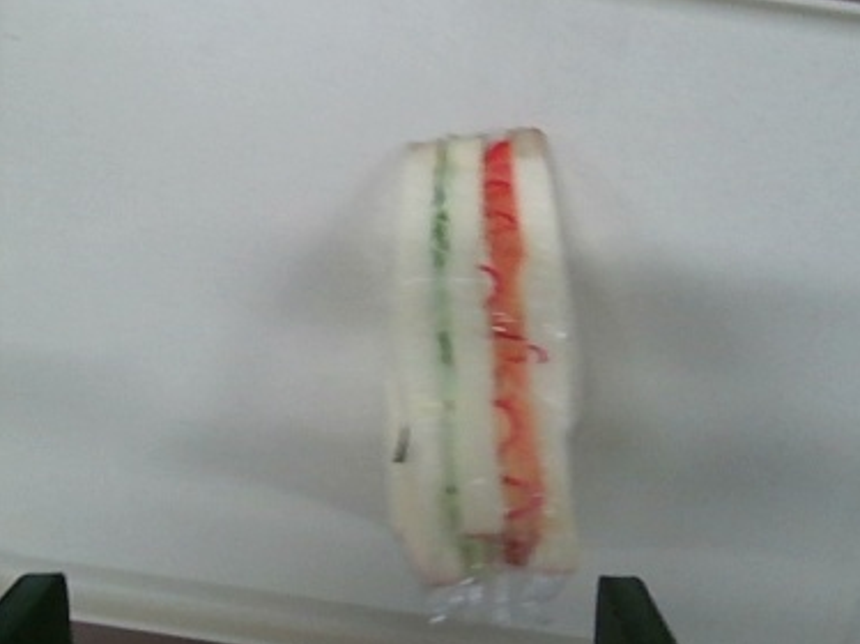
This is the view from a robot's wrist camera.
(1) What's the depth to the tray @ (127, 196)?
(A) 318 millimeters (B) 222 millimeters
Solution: (A) 318 millimeters
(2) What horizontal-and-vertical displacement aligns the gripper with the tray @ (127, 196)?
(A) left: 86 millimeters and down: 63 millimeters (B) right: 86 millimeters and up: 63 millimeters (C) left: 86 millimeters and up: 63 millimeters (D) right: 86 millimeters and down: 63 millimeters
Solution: (C) left: 86 millimeters and up: 63 millimeters
